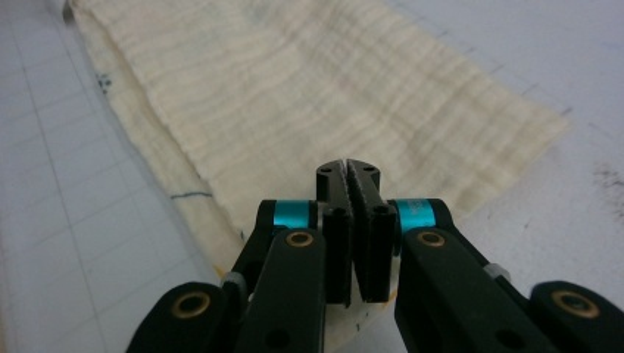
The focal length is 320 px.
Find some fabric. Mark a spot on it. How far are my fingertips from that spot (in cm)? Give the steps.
Where the fingertips would meet: pixel (337, 194), depth ≈ 11.2 cm
Fabric: pixel (261, 88), depth ≈ 16.5 cm
Forward = object depth − fingertip depth = 16.5 − 11.2 = 5.3 cm
Right of the fingertips ≈ -3.5 cm
Down from the fingertips ≈ -5.1 cm
Total distance = √(forward² + right² + down²) = √(5.3² + (-3.5)² + (-5.1)²) = 8.1 cm
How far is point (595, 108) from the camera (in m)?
0.15
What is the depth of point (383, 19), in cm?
19.9
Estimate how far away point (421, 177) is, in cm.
13.3
